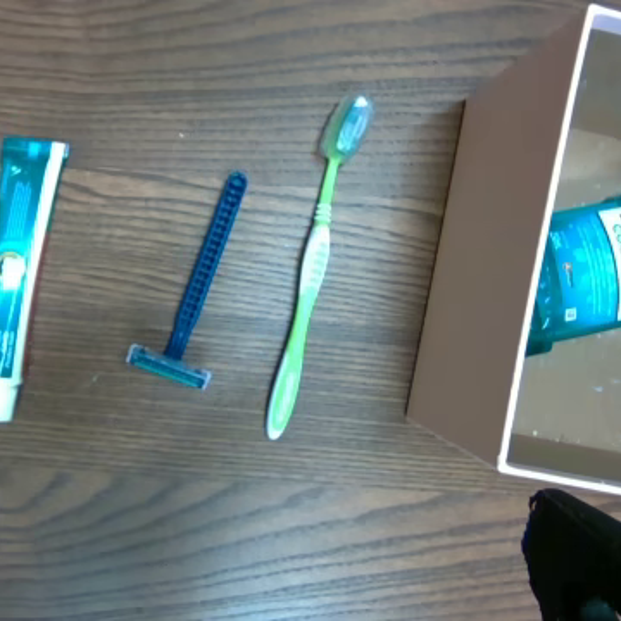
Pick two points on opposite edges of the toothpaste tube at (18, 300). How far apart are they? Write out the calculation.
Physical span ~ 14.4 cm
Edge pixels: (6, 422), (36, 140)
Apparent span = sqrt((36 - 6)**2 + (422 - 140)**2) = 284 px
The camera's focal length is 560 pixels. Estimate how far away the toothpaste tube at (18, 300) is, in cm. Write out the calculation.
Distance from the camera = focal length * physical span / apparent span = 560 * 14.4 / 284 = 28.4 cm
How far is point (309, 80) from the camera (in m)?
0.307
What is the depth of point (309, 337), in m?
0.309
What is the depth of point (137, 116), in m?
0.298
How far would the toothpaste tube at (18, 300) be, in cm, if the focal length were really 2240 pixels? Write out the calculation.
Distance from the camera = focal length * physical span / apparent span = 2240 * 14.4 / 284 = 113.6 cm
